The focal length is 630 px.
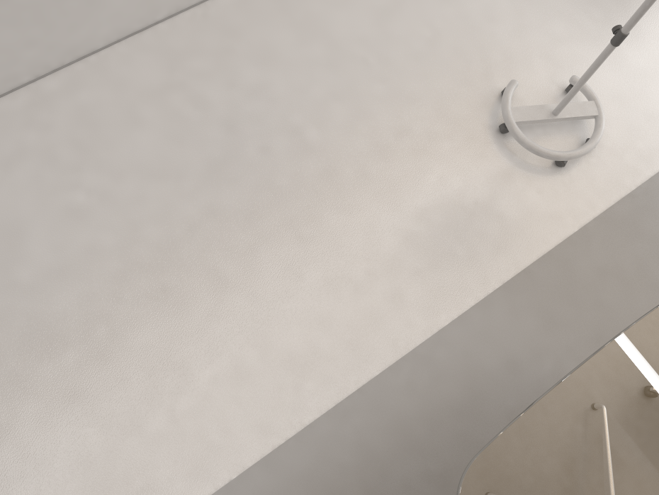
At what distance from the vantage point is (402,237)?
9.88ft

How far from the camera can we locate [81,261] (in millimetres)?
2783

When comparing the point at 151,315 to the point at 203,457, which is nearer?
the point at 203,457

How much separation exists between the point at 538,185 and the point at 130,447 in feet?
7.48

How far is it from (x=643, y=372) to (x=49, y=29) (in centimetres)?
283

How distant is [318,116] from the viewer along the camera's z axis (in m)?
3.18

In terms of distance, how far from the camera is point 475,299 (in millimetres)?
2947

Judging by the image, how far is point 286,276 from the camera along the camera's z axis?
2.88 meters

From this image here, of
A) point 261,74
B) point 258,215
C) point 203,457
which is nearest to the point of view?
point 203,457

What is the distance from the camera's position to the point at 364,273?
9.60ft

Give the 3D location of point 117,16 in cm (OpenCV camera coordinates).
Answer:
(-103, -112, 306)

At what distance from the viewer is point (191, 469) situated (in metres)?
2.54

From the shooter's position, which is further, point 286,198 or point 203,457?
point 286,198

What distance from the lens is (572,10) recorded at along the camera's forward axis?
3.62m

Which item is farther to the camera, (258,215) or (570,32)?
(570,32)

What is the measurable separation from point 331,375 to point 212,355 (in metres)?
0.52

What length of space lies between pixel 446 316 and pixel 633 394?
0.94 metres

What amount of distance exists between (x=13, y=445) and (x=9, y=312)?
1.81 ft

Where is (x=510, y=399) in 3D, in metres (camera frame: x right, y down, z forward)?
(0.81, 0.68, 2.80)

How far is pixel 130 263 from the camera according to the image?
281 centimetres

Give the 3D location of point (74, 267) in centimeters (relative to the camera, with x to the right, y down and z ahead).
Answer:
(-113, 9, 277)

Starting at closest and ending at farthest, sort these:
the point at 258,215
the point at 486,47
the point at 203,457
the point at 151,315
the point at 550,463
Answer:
the point at 550,463
the point at 203,457
the point at 151,315
the point at 258,215
the point at 486,47

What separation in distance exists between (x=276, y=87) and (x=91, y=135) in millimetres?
937
